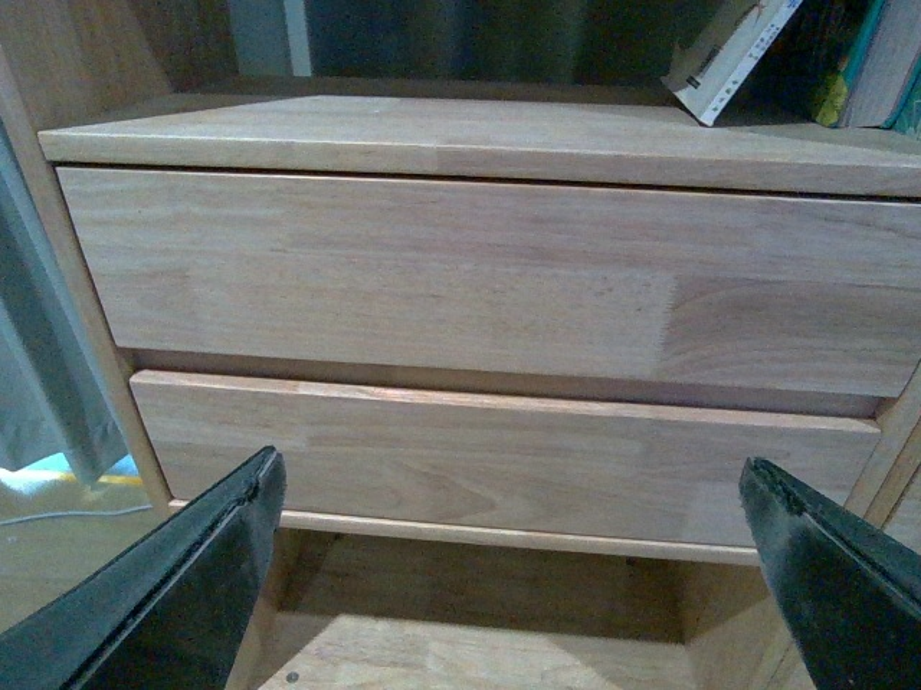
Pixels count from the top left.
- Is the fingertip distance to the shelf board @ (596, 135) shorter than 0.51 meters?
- Yes
